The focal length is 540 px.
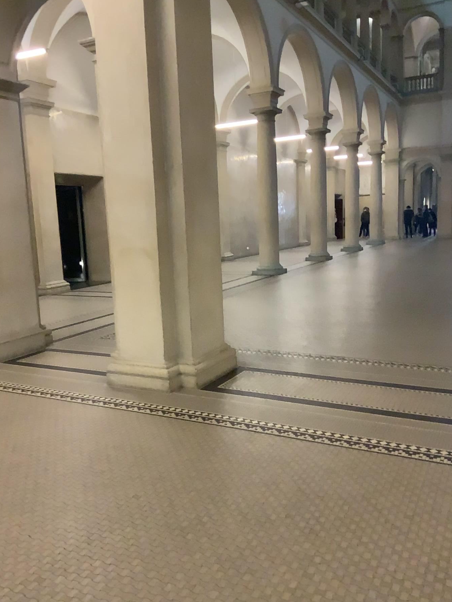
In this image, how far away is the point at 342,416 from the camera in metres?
4.03

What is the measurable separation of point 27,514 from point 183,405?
1.69m

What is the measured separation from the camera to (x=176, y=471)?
3.26 metres

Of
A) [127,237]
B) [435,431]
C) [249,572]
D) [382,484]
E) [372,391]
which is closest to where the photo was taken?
[249,572]

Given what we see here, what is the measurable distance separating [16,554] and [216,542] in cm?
93

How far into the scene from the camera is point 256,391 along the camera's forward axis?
466 cm

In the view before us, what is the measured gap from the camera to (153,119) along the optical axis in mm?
4712

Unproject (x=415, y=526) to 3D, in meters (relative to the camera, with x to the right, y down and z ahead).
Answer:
(0.91, 1.09, 2.61)

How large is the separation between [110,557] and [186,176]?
3.32m

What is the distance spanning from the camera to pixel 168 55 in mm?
4667

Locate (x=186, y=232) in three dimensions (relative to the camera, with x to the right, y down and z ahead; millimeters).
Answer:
(-370, -634, 4925)

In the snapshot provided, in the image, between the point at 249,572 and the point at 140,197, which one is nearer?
the point at 249,572

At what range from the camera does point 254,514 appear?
2.76 meters

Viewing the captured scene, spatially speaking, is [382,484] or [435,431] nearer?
[382,484]

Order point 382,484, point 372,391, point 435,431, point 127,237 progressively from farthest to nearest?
point 127,237 > point 372,391 > point 435,431 > point 382,484

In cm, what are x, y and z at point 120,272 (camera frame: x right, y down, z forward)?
(-98, -26, 497)

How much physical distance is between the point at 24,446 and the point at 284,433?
1805 mm

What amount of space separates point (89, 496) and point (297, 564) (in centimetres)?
124

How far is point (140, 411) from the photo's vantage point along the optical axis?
432cm

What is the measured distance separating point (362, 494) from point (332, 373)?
201cm

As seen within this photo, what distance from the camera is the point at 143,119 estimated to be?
470 centimetres

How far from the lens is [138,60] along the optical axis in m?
4.68
